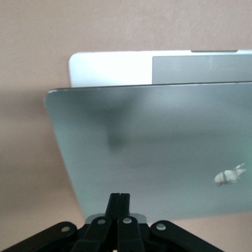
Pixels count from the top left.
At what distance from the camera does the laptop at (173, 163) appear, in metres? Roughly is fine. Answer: Roughly 0.23 metres.
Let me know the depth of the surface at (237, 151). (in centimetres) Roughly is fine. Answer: Roughly 23 centimetres.
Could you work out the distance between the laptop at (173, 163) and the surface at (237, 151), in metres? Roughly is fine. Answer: Roughly 0.08 metres.
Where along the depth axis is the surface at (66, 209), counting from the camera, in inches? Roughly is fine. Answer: Roughly 10 inches.
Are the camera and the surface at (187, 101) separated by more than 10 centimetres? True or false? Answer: True.
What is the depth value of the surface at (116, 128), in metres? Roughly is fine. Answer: Roughly 0.21 metres.
